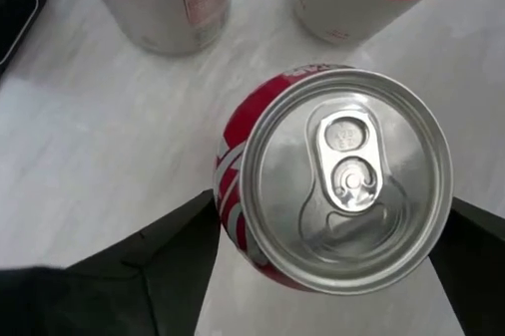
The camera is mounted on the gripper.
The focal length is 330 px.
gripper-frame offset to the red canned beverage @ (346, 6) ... 1 in to the right, 3 in up, 3 in forward.
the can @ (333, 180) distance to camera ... 3 in.
